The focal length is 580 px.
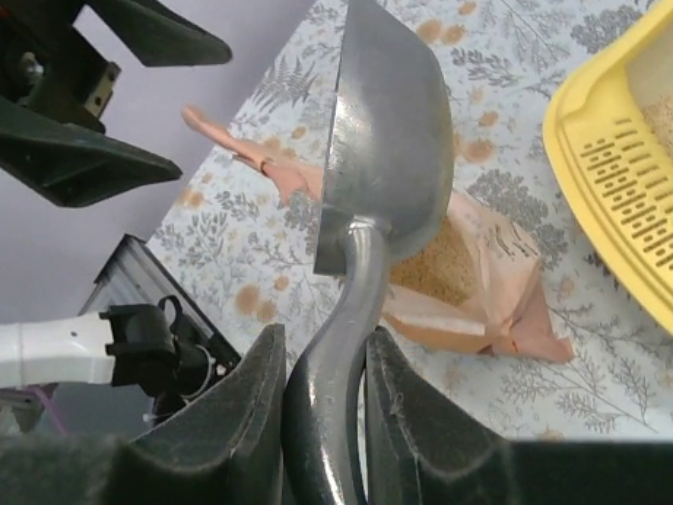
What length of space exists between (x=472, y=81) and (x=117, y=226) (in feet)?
1.920

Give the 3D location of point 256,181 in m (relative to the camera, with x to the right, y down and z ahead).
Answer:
(-0.112, -0.098, 0.805)

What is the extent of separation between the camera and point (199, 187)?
2.876ft

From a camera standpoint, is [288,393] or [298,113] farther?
[298,113]

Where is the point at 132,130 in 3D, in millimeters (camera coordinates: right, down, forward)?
(-306, -182, 859)

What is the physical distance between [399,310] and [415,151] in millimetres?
229

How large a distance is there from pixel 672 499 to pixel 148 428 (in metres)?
0.783

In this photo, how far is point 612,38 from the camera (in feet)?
1.889

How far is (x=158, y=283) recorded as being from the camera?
2.773 feet

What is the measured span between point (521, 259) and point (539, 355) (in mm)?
118

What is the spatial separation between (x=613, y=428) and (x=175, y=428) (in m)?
0.450

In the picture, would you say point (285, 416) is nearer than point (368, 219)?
Yes

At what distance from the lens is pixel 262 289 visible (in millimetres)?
719

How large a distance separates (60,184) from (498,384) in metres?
0.385

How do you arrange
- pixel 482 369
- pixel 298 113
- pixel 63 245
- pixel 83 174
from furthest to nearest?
1. pixel 63 245
2. pixel 298 113
3. pixel 482 369
4. pixel 83 174

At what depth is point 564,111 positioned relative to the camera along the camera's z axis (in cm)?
45.9

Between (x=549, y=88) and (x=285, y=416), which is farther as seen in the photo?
(x=549, y=88)

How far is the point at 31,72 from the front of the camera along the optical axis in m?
0.330

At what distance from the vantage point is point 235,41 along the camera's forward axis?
89.6 centimetres

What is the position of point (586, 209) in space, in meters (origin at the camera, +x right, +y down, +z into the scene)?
(0.190, -0.033, 0.437)

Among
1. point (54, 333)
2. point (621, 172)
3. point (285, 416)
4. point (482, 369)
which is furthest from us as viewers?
point (54, 333)

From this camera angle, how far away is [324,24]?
854 millimetres

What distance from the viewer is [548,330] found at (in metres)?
0.486
